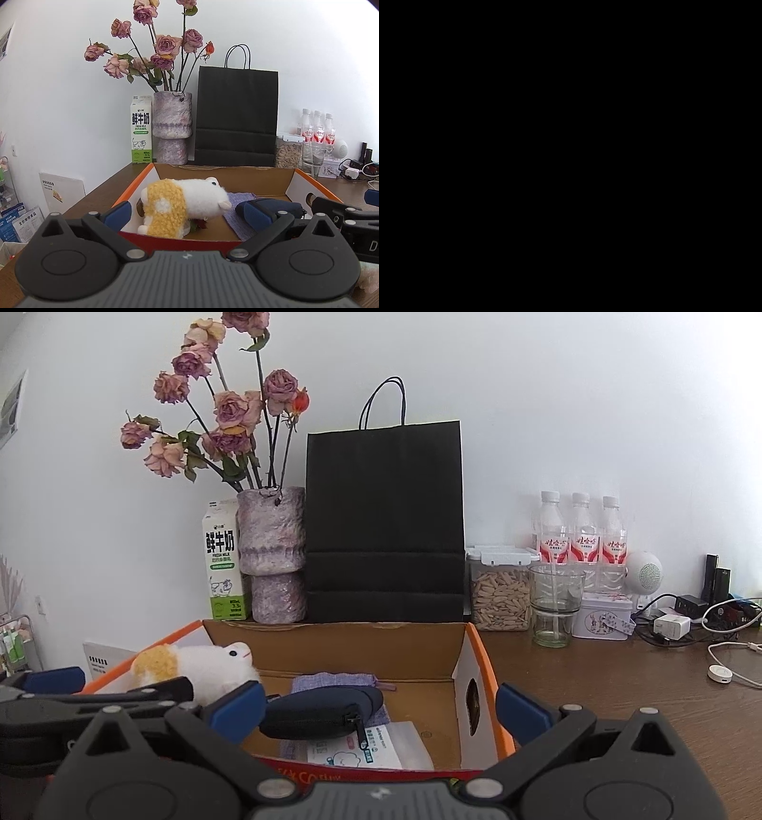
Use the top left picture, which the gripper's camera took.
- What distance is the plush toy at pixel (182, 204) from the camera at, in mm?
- around 217 millimetres
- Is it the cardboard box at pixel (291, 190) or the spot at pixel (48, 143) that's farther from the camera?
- the spot at pixel (48, 143)
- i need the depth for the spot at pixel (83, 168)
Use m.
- around 0.773 metres
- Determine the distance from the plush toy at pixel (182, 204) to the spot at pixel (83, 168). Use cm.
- around 75.7 centimetres
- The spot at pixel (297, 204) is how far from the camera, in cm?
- around 19.2 centimetres
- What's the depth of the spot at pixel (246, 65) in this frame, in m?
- around 0.555 metres
